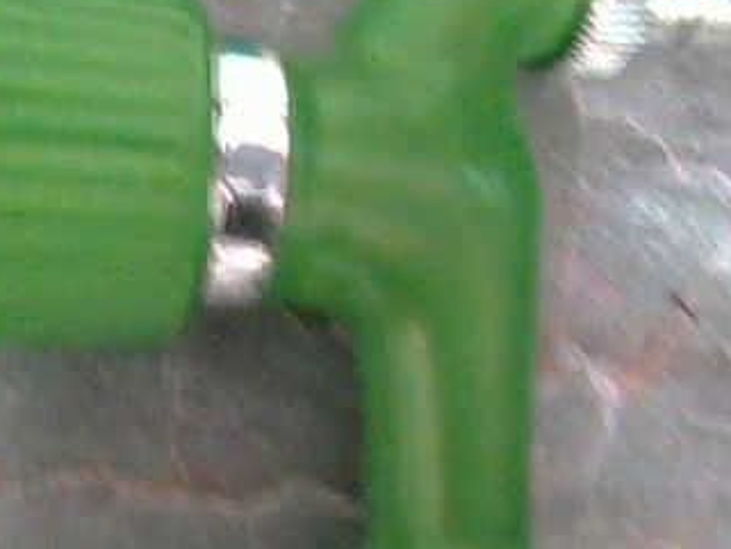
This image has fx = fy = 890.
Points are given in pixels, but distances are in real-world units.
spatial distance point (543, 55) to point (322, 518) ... 6cm
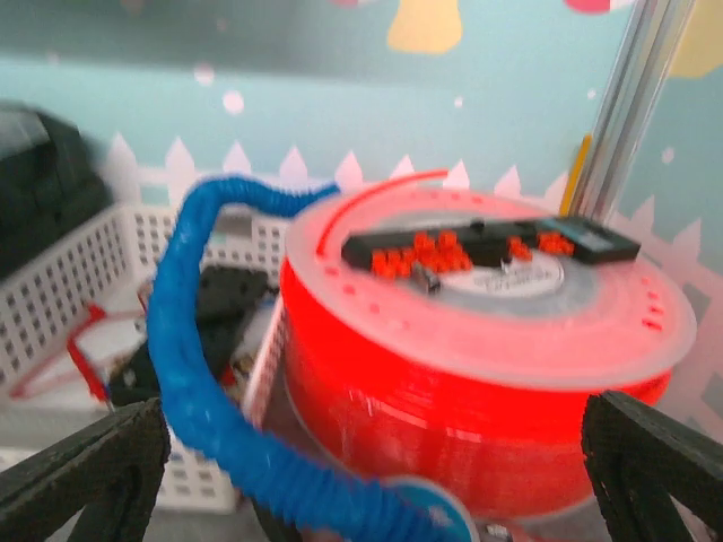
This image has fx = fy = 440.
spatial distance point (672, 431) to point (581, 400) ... 18cm
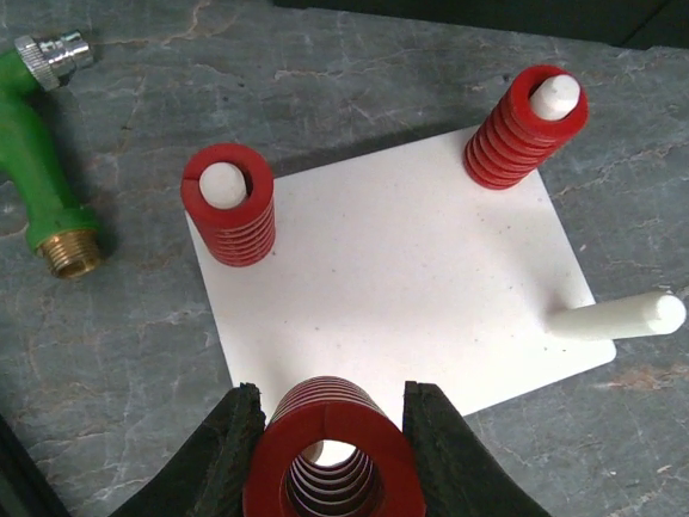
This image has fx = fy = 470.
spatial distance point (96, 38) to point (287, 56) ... 10cm
